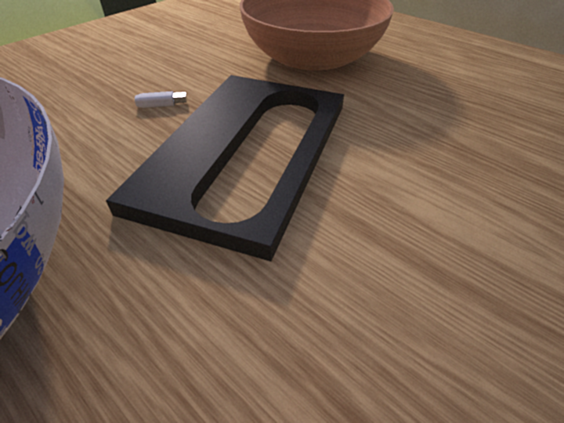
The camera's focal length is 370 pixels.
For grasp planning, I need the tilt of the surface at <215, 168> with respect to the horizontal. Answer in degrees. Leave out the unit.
89
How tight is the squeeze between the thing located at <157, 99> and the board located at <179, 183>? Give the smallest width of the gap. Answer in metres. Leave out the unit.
0.027
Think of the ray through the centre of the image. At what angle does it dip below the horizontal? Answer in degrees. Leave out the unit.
45
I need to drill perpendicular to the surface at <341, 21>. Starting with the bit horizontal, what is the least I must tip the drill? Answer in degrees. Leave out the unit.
41
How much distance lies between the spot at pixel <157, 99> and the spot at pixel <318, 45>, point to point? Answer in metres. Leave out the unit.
0.162
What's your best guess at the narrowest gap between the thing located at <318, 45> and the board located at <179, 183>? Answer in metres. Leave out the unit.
0.034
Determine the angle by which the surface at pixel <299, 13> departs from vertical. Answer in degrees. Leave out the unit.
34
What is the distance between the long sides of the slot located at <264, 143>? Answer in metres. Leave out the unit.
0.053
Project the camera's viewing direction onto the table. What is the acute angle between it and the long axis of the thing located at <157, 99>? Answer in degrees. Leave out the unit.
81
